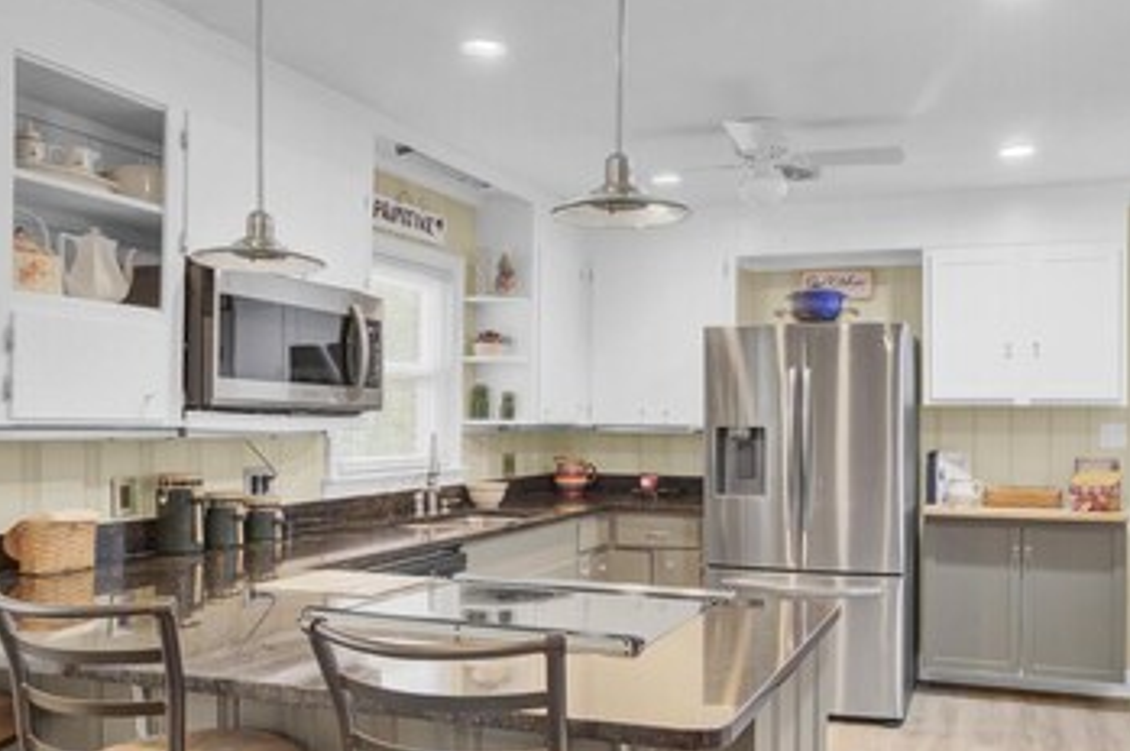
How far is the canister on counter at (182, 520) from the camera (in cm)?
313.3
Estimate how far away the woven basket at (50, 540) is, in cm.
265.9
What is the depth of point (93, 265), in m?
2.668
